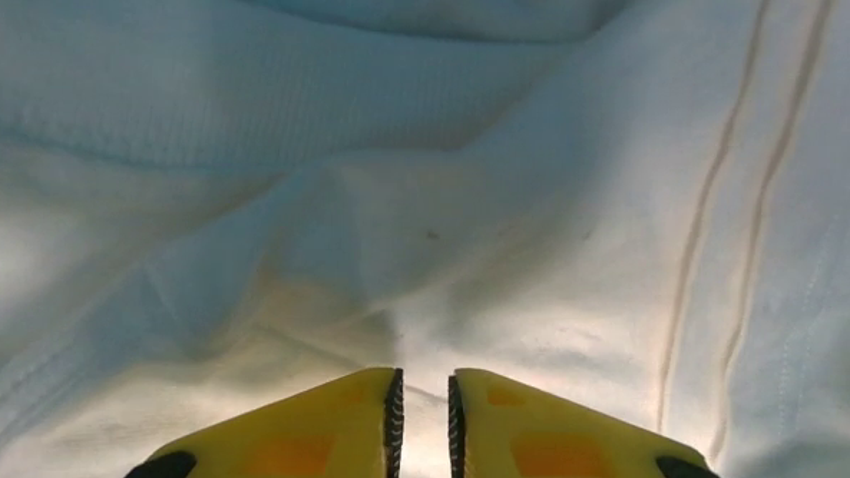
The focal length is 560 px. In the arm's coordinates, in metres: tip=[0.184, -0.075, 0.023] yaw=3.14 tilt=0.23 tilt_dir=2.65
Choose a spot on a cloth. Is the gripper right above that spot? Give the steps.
Cloth: at (317, 113)
Where the gripper would land: (409, 331)
Gap right in the picture ≈ -0.012 m
Gap up in the picture ≈ 0.046 m
Picture right, in the arm's axes = (cos(yaw), sin(yaw)) = (cos(3.14), sin(3.14)) = (-1.000, 0.002)
Picture up, in the arm's axes = (-sin(yaw), cos(yaw)) = (-0.002, -1.000)
Move = gap right × picture right + gap up × picture up = -0.012 × (-1.000, 0.002) + 0.046 × (-0.002, -1.000) = (0.012, -0.046) m
New position = tip + move = (0.184, -0.075) + (0.012, -0.046) = (0.196, -0.121) m
Length of the move = √(0.012² + (-0.046)²) = 0.048 m
Lined up (within 0.02 m)? 0.048 ≥ 0.02, so no
